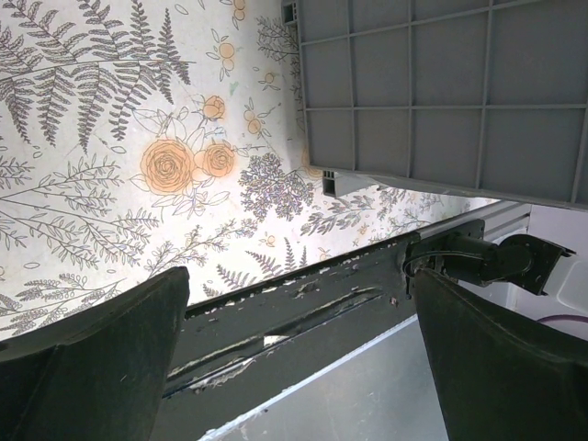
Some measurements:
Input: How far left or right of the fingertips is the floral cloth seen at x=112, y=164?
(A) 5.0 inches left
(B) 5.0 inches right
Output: (A)
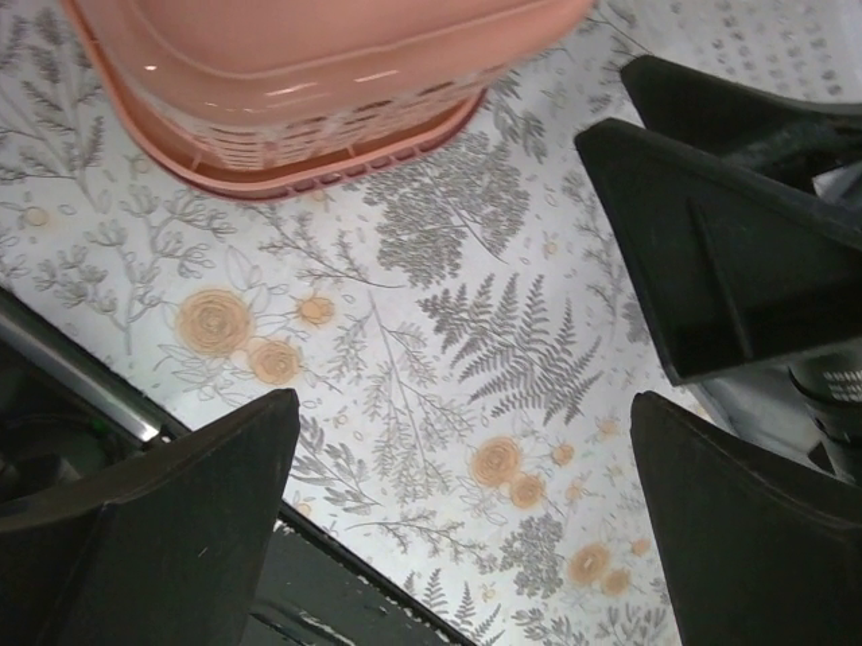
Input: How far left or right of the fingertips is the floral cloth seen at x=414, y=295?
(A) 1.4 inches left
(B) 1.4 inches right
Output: (A)
